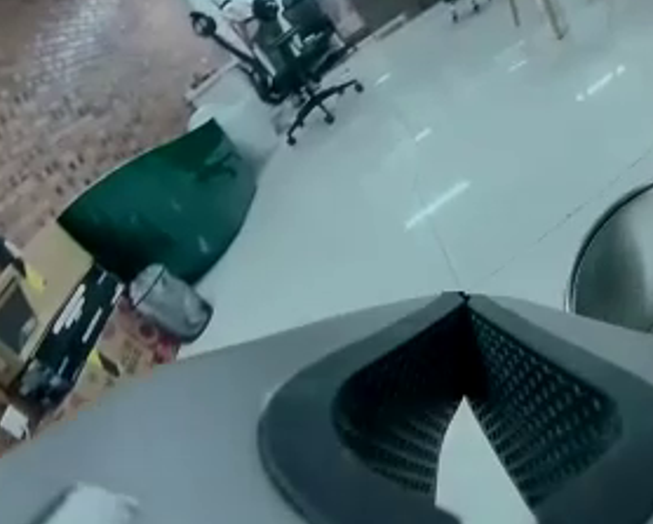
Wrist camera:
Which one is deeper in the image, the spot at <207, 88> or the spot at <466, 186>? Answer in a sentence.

Checking the spot at <466, 186> against the spot at <207, 88>, the farther from the camera turns out to be the spot at <207, 88>.

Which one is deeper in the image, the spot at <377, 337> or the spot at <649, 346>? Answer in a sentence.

Checking the spot at <649, 346> against the spot at <377, 337>, the farther from the camera turns out to be the spot at <377, 337>.

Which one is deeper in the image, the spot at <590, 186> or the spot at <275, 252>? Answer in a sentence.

Checking the spot at <275, 252> against the spot at <590, 186>, the farther from the camera turns out to be the spot at <275, 252>.

